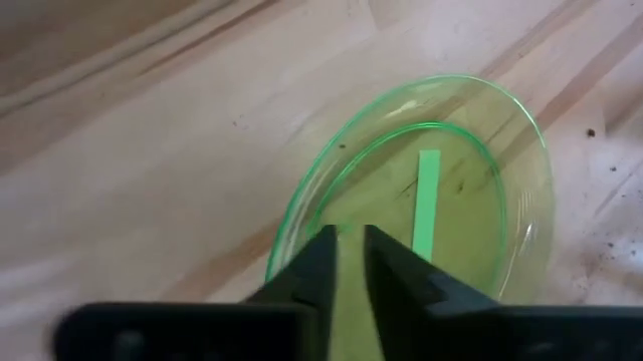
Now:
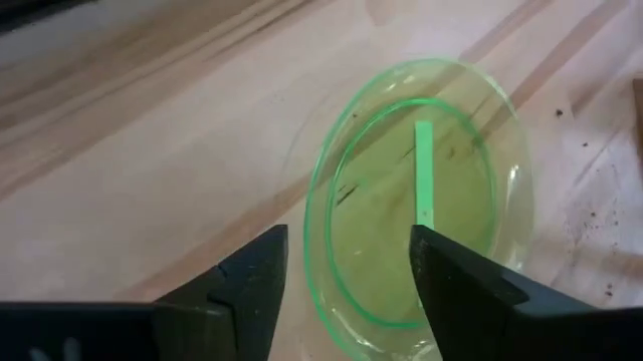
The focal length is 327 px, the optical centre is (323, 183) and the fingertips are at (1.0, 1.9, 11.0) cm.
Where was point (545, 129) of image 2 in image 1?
[572, 153]
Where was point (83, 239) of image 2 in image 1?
out of view
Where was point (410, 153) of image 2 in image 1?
[410, 188]
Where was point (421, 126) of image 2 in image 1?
[426, 155]
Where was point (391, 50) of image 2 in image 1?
[395, 62]
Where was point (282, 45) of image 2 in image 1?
[247, 55]
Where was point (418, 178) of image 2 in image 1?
[417, 216]
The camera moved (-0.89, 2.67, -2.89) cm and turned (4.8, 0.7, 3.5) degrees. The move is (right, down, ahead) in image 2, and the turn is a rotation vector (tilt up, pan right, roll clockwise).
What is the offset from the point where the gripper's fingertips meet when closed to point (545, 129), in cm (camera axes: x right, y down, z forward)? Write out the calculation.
In image 1: (572, 153)
Lens distortion: small
Corrected for the turn = (572, 153) rotated by (-4.8, -0.7, -3.5) degrees = (563, 166)
Parallax in y = 166 − 129 = 37 px
Pixels from centre = 166 − 183 = -17 px
Depth = (focal length × move down − pixels from centre × move ahead) / parallax = (327 × 2.67 − (-17) × (-2.89)) / 37 = (873.09 − 49.13) / 37 = 823.96 / 37 = 22.3 cm
Right of the camera ≈ 15.3 cm
Down from the camera ≈ -3.7 cm
Offset = (right, down, depth) − fingertips = (15.3, -3.7, 22.3) − (1.0, 1.9, 11.0) = (14.3, -5.6, 11.3) cm
Would the fingertips close on that exact spot? no
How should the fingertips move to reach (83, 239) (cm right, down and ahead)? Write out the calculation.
In image 1: out of view, so can't triangulate
Depth ≈ 10.3 cm
Right of the camera = (x − centre x) × depth / focal length = (83 − 323) × 10.3 / 327 = -7.6 cm
Down from the camera = (y − centre y) × depth / focal length = (239 − 183) × 10.3 / 327 = 1.8 cm
Offset = (right, down, depth) − fingertips = (-7.6, 1.8, 10.3) − (1.0, 1.9, 11.0) = (-8.6, -0.1, -0.7) cm
Would the fingertips close on that exact spot? no
